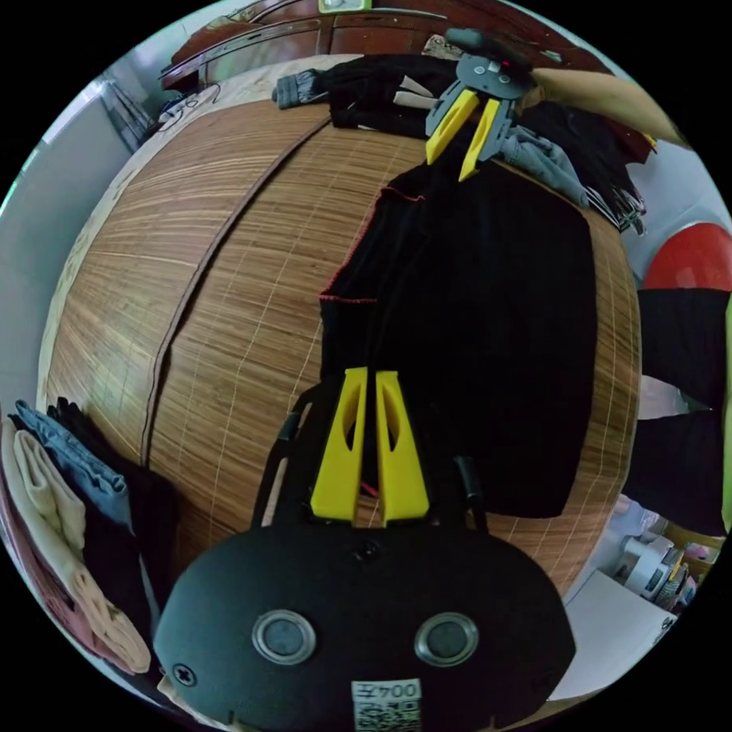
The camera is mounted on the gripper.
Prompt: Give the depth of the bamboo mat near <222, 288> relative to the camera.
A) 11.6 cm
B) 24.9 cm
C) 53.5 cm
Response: B)

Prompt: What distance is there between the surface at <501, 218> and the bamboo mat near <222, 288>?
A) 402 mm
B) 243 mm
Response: A)

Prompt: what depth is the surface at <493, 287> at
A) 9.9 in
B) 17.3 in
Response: A)

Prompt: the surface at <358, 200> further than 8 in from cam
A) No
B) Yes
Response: B)

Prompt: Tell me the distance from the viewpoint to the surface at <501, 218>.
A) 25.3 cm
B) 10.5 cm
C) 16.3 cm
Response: A)

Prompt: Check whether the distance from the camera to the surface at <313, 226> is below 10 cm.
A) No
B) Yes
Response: A)

